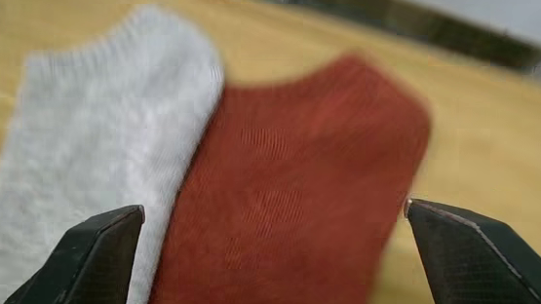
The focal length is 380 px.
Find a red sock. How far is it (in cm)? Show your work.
Location: (280, 235)
Opposite edges: (174, 213), (372, 280)
Size in the image = √((372 - 174)² + (280 - 213)²) = 209 px
Real size ≈ 8.4 cm
Distance from the camera = focal length × real size / size in the image = 380 × 8.4 / 209 = 15.3 cm
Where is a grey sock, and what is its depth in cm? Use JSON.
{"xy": [95, 165], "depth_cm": 16.1}
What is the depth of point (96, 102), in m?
0.172
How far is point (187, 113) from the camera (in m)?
0.166
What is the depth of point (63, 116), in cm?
17.0
